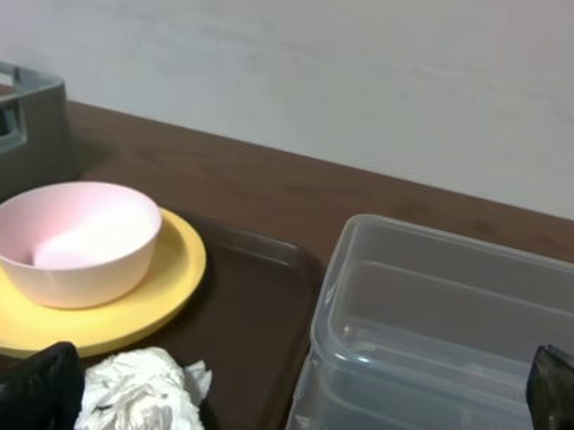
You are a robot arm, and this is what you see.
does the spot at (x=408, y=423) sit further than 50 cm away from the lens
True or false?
False.

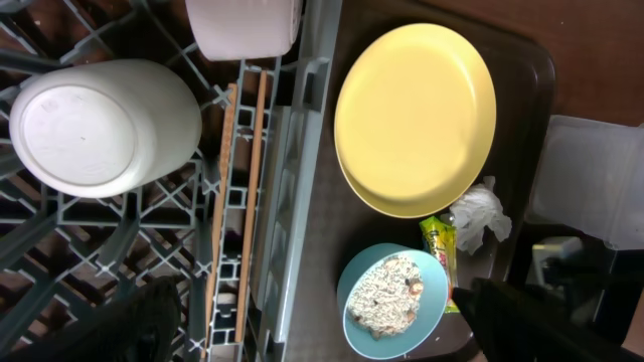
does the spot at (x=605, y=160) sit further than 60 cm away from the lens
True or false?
False.

